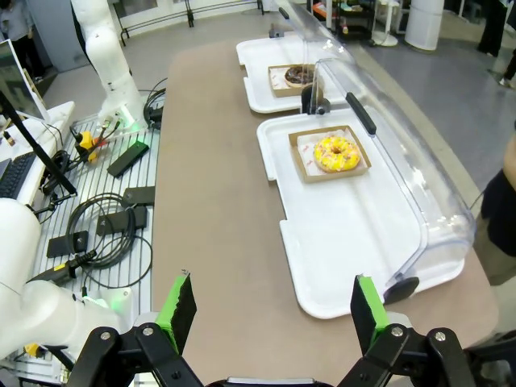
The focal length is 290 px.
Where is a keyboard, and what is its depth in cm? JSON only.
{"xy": [14, 169], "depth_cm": 83.7}
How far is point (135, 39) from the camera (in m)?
3.678
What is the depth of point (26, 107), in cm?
81.1
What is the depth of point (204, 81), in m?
0.860
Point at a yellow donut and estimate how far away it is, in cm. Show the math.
Position in the image: (337, 155)
Edges: (314, 154), (359, 154)
Apparent size = 359 - 314 = 45 px
Actual size ≈ 9.3 cm
Depth = focal length * actual size / apparent size = 290 * 9.3 / 45 = 59.9 cm
